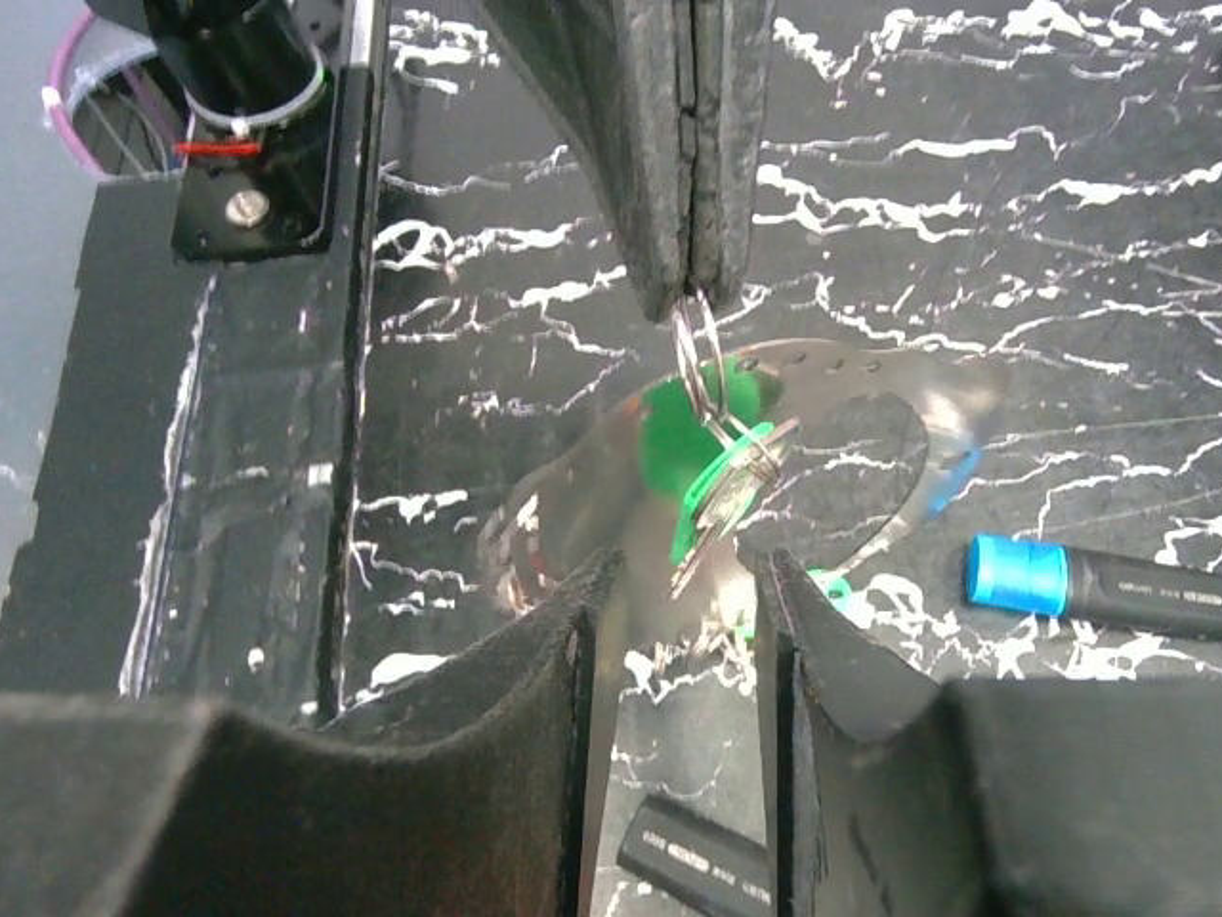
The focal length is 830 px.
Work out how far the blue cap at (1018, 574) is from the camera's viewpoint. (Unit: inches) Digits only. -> 11.8
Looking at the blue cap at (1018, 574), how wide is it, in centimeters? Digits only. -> 2.5
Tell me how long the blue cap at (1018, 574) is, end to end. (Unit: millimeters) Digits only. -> 35
